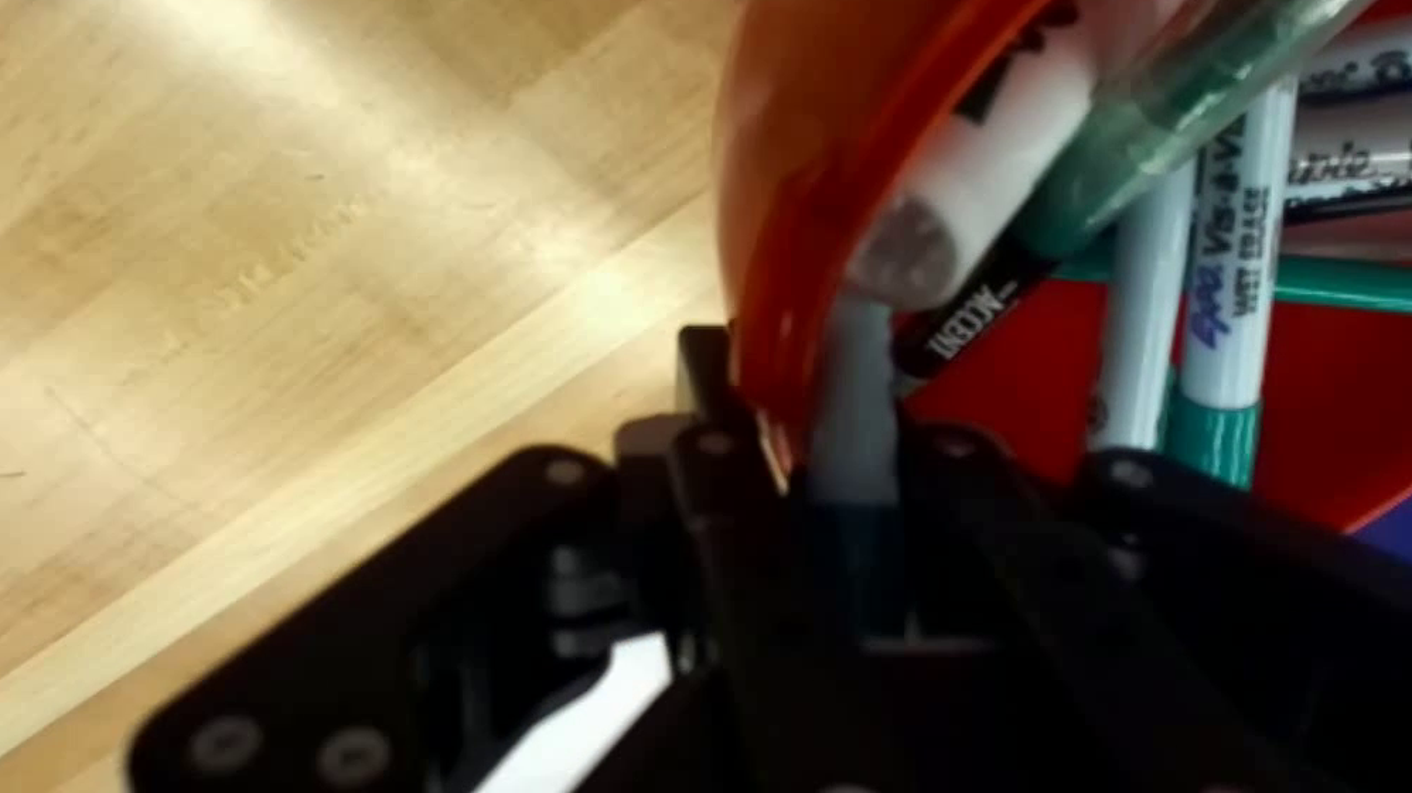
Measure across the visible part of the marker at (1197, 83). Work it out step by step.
Actual size ≈ 1.2 cm
Edge pixels: (1156, 40), (1232, 119)
Size in the image = √((1232 − 1156)² + (119 − 40)²) = 110 px
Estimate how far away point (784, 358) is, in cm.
12.1
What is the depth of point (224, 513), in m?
0.309
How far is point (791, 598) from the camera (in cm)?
9.1
